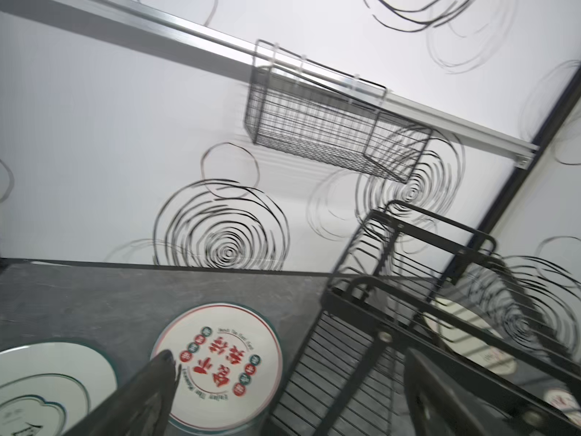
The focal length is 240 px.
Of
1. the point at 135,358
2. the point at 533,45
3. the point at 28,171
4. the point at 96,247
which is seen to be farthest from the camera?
the point at 533,45

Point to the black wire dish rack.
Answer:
[396,302]

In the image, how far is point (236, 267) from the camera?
0.63 metres

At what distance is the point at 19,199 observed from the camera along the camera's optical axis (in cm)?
44.8

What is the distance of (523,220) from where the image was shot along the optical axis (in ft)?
2.26

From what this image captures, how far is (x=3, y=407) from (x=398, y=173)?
761 mm

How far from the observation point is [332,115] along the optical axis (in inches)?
19.47

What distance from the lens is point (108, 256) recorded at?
0.53 m

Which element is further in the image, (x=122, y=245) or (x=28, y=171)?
(x=122, y=245)

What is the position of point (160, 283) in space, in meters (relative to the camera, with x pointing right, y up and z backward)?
(-0.255, -0.121, -0.479)

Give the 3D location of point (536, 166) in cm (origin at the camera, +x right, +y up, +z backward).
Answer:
(68.3, 13.3, -67.9)

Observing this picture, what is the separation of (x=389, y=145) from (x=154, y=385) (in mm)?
613

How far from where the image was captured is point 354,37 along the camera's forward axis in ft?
1.50

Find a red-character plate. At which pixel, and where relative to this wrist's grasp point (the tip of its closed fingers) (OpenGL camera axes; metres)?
(223, 362), offset (-0.104, -0.158, -0.283)

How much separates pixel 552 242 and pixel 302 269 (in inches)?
25.50

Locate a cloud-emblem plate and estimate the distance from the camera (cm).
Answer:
[19,380], 29.6 cm

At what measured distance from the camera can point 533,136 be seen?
2.187 ft

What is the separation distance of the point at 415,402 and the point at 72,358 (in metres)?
0.43

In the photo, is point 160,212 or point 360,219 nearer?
point 160,212

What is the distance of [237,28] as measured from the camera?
409mm
